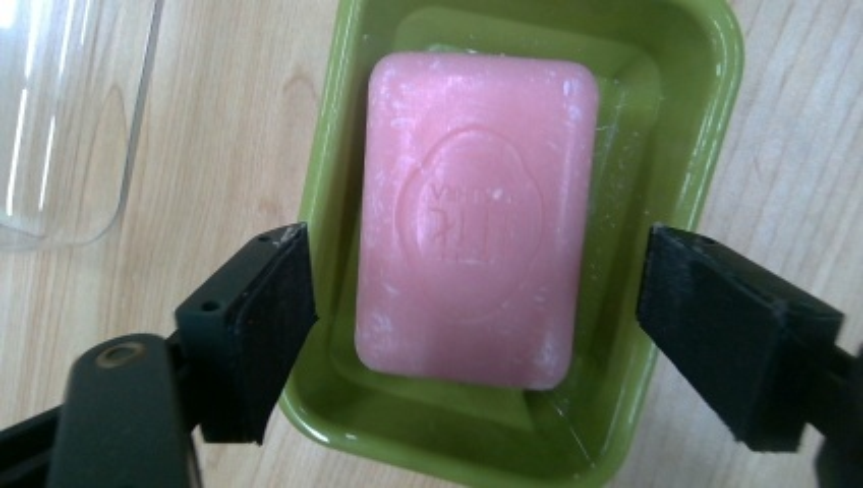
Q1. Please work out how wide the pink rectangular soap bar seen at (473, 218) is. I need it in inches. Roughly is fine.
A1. 2 inches

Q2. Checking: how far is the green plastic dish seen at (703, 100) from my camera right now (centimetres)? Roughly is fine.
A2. 10 centimetres

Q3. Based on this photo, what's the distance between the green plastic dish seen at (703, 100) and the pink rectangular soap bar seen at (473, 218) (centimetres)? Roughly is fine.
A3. 6 centimetres

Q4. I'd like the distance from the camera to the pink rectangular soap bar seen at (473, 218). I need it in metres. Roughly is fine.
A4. 0.09 metres

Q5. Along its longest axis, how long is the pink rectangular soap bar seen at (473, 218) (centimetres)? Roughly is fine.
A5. 7 centimetres

